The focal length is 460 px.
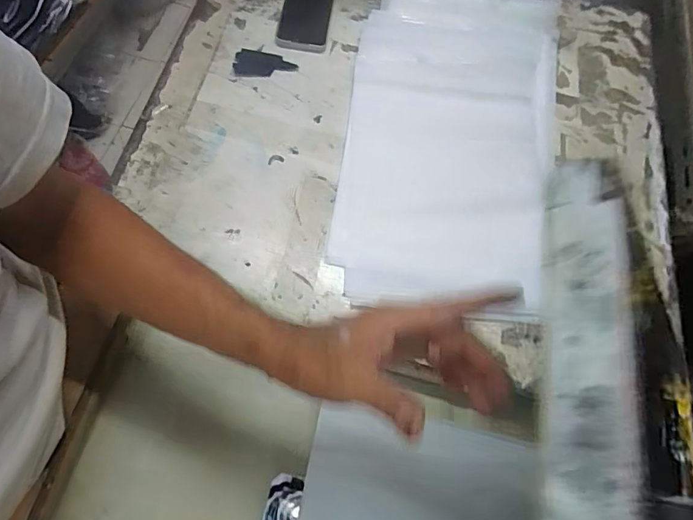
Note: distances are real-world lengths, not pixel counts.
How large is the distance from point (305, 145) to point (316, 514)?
0.423m

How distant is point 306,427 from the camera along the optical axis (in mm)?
533

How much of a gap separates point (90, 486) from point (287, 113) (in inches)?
19.75

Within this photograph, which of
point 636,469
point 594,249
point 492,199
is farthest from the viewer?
point 492,199

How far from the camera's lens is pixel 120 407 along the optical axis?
504 mm

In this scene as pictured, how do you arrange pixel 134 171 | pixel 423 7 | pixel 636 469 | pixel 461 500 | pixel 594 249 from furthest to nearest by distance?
pixel 423 7
pixel 134 171
pixel 461 500
pixel 594 249
pixel 636 469

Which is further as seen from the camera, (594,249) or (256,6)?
(256,6)

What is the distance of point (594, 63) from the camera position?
71.5cm

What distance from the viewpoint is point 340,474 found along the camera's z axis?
49.2 cm

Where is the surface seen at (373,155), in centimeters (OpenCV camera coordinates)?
(3.4, -14.5, 61.9)

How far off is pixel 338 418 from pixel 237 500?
0.139m

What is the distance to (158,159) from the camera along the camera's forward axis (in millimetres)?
570

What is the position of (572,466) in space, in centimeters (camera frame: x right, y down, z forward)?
(8.6, 7.8, 20.5)

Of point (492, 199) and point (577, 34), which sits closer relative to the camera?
point (492, 199)

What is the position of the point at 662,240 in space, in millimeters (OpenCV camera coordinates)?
(389, -32, 634)

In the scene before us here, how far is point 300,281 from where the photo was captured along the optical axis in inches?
21.91

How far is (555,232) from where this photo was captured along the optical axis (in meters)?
0.244

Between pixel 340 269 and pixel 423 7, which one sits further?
pixel 423 7

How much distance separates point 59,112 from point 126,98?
4.034 feet

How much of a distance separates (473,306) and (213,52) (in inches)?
20.98

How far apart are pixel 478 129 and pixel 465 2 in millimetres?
218

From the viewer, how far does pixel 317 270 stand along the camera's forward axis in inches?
22.17

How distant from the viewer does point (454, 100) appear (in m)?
0.657
